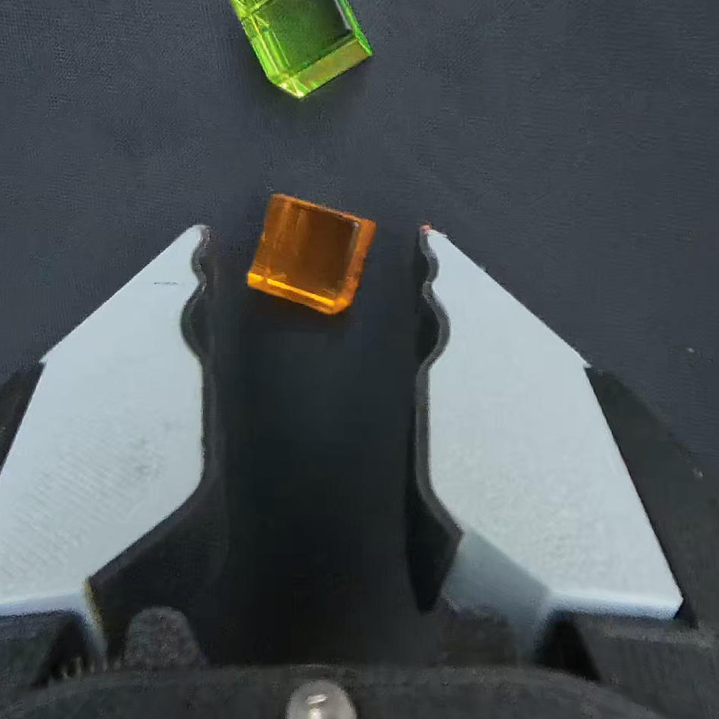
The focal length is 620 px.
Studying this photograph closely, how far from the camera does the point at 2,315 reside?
19.5cm

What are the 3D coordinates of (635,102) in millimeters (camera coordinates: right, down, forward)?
(69, -66, 154)

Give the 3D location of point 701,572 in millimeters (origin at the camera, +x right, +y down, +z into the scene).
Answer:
(36, 22, 71)

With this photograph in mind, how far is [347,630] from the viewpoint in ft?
0.660

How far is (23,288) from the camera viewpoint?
19.2 centimetres

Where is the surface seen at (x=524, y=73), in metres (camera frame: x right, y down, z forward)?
(0.042, -0.075, 0.156)

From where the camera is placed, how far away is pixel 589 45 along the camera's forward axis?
152mm

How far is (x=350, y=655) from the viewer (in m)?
0.203

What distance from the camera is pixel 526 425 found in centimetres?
8.6

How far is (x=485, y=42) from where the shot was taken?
0.510 ft

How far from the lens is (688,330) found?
0.166m

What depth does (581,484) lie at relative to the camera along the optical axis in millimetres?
79
